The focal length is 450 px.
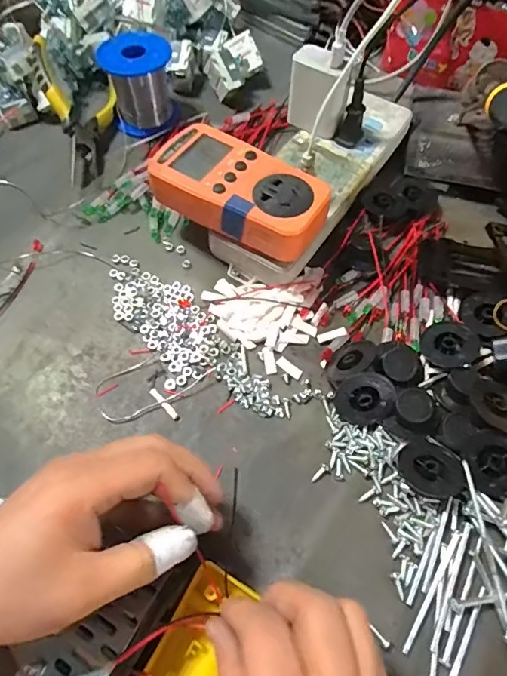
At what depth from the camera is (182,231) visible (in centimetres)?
38.9

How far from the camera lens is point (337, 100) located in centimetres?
38.7

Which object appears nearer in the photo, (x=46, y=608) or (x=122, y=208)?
(x=46, y=608)

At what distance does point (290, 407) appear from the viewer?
0.308m

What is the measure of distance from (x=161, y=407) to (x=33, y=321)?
0.422ft

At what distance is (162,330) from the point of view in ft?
1.095

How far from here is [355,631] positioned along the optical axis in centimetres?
19.0

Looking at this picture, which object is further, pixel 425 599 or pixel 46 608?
pixel 425 599

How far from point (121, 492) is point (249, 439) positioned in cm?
11.1

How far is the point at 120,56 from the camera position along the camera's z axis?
1.380 ft

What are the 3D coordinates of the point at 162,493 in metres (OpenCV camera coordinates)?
(-0.043, 0.073, 0.214)

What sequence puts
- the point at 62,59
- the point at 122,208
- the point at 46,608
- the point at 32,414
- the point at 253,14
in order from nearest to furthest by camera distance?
the point at 46,608, the point at 32,414, the point at 122,208, the point at 62,59, the point at 253,14

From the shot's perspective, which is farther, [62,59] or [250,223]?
[62,59]

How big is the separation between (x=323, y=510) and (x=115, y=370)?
0.557 feet

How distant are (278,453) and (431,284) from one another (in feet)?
0.612

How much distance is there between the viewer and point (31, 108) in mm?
459

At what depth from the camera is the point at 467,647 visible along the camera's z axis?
244 millimetres

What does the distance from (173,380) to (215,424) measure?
0.044 m

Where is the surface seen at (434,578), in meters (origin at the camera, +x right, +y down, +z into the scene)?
(0.103, 0.137, 0.258)

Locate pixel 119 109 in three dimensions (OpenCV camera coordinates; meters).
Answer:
(-0.134, -0.229, 0.452)

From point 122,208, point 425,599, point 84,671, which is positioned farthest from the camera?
point 122,208

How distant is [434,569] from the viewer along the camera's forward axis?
0.853 feet

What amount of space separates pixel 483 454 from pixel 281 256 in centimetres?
18.3
